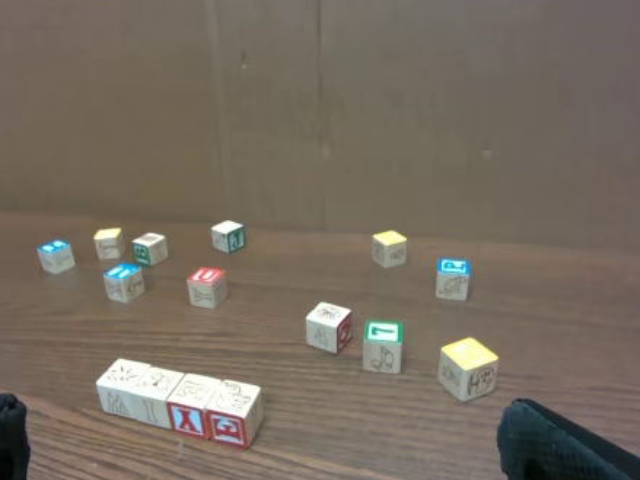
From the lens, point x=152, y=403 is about 0.32 m away.
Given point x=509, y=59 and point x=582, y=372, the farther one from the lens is point x=509, y=59.
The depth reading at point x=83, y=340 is 0.43 m.
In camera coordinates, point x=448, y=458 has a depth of 0.31 m.
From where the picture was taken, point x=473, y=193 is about 0.59 m away.
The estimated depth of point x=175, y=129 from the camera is 0.65 m.
